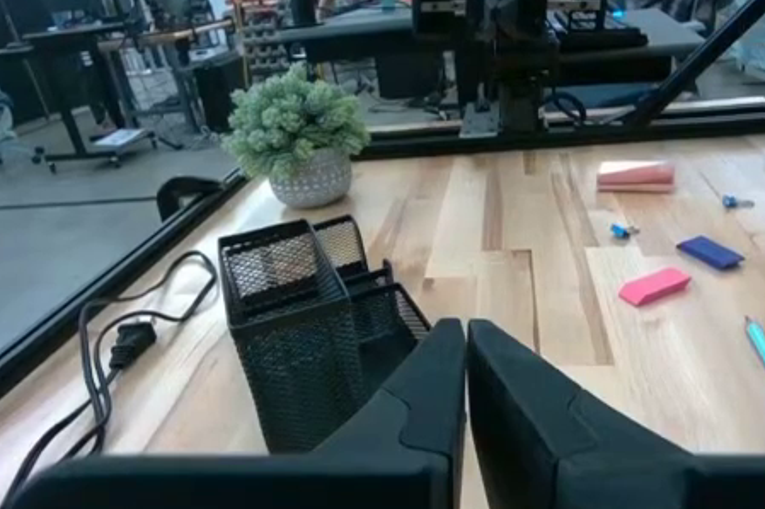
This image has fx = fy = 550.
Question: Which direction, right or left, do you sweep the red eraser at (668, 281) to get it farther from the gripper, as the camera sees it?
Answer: right

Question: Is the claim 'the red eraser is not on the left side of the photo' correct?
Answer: yes

